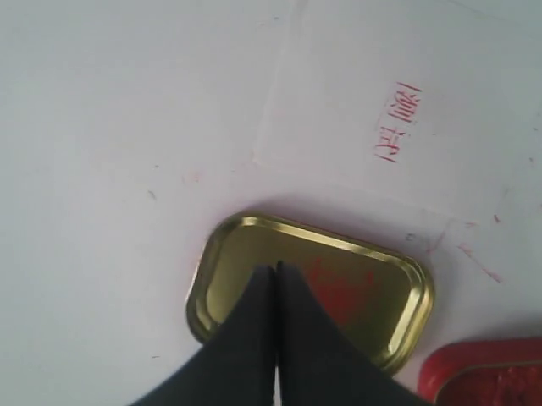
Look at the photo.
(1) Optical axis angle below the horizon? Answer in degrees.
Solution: 73
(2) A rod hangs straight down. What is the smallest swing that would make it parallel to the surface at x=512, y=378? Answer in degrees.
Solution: 86
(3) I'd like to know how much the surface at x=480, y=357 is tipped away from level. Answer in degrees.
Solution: 50
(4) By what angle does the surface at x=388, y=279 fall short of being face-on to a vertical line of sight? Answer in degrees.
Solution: 1
